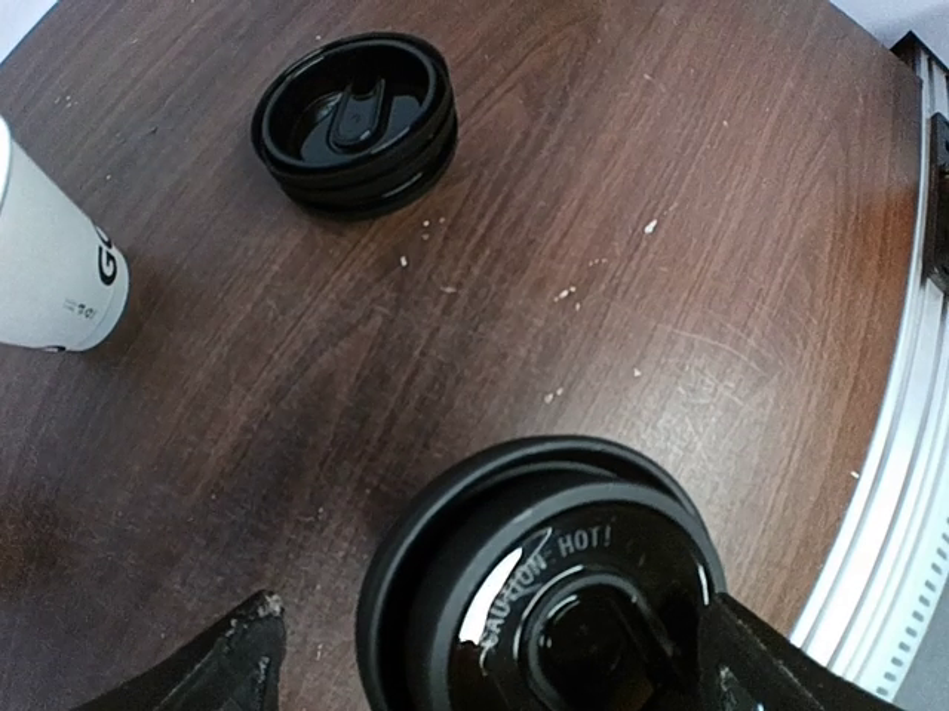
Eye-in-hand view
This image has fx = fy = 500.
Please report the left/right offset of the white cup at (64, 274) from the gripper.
Probably 17.7 cm to the left.
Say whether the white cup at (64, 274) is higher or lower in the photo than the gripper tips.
In the photo, the white cup at (64, 274) appears higher than the gripper tips.
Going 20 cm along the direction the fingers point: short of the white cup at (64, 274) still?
no
